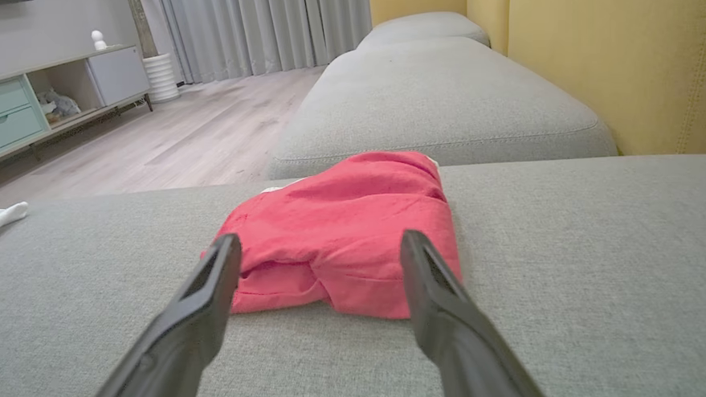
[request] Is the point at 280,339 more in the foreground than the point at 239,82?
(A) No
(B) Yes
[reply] B
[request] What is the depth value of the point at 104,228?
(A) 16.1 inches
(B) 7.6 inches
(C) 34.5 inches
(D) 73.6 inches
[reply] A
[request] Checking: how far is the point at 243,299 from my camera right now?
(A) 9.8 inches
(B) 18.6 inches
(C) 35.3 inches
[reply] A
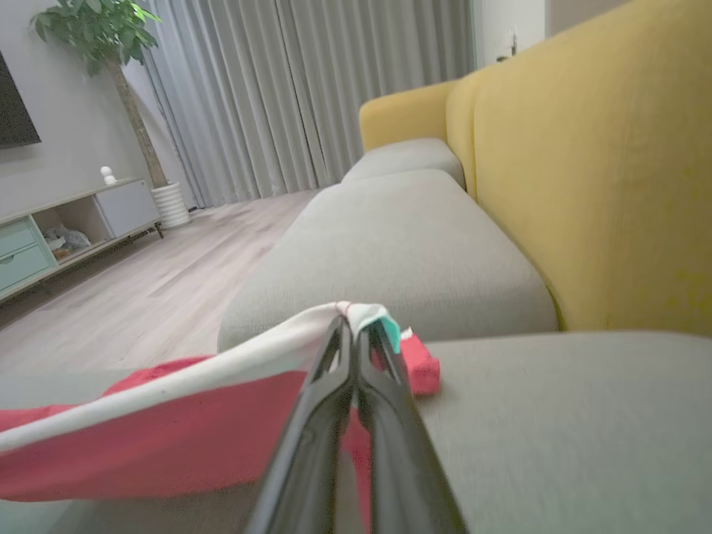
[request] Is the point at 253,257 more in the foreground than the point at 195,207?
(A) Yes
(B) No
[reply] A
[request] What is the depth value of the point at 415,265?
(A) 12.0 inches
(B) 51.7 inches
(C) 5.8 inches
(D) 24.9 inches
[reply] D
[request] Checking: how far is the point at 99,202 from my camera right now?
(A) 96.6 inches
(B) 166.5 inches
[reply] A
